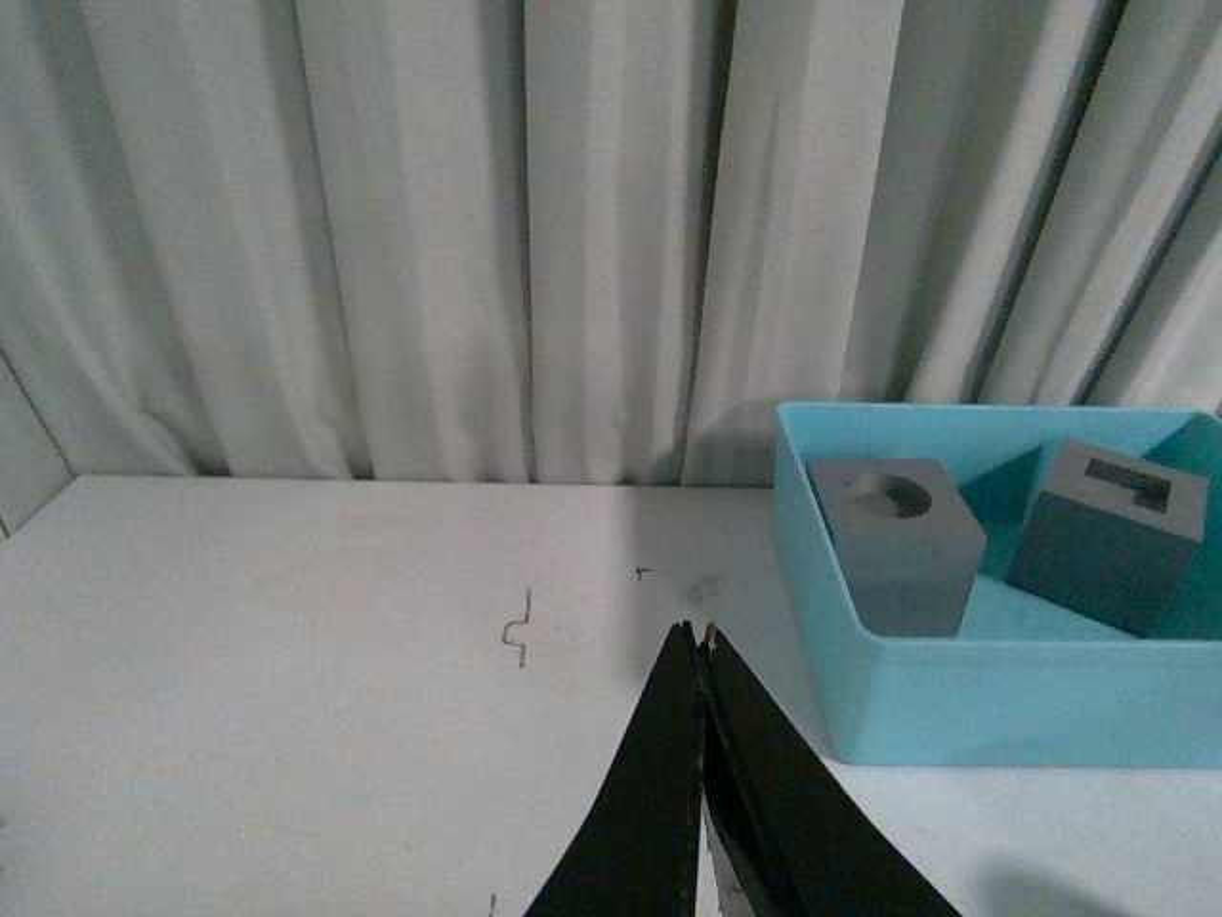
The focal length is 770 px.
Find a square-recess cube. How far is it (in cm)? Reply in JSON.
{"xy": [1114, 533], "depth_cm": 46.9}
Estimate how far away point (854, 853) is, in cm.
6.3
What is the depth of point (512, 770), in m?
0.407
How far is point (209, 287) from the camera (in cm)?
51.4
